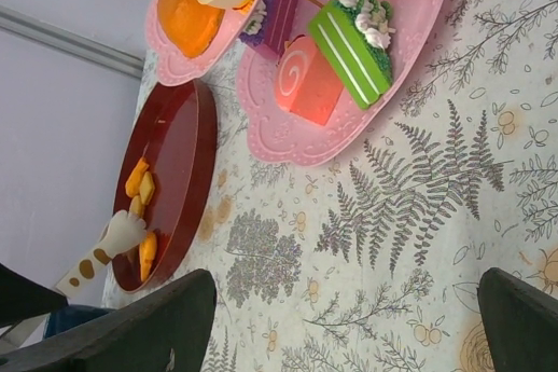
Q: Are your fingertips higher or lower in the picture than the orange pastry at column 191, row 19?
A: Lower.
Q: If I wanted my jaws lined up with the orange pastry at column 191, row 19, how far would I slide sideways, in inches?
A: 4.0 inches to the left.
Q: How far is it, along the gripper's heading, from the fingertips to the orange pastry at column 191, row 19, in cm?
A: 21.2 centimeters.
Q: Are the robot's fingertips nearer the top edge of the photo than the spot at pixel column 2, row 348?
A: Yes.
